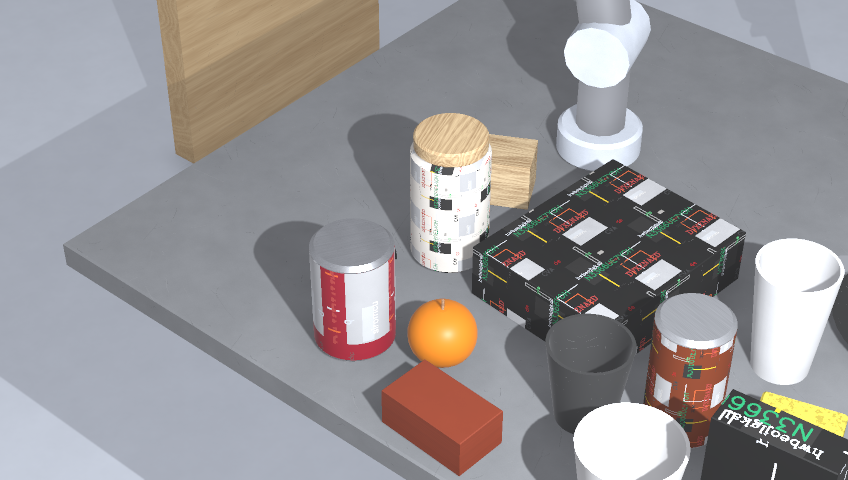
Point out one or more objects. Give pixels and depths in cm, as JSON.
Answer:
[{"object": "box", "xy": [605, 254], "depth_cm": 137.8}, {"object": "can", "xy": [690, 361], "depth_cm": 120.3}]

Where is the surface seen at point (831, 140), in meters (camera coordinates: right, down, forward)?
(0.434, -0.106, 1.619)

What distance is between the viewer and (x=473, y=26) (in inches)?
70.85

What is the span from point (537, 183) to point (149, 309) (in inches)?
16.32

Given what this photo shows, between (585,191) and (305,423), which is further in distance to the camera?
(305,423)

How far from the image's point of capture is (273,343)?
137.0cm

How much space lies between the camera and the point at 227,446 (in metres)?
2.391

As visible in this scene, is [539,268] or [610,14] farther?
[610,14]

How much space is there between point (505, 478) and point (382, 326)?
182 millimetres

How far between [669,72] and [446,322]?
55.1 cm

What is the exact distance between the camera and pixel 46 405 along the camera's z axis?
246.1 centimetres

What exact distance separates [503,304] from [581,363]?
0.120m

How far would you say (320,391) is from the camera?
1.322m

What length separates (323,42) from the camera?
123.25 inches

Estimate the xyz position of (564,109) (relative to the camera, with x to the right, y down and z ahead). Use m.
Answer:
(0.154, -0.143, 1.664)

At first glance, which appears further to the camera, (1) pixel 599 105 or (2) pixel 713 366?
(1) pixel 599 105

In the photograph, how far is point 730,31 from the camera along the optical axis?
337.0 cm

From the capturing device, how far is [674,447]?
116.4 centimetres
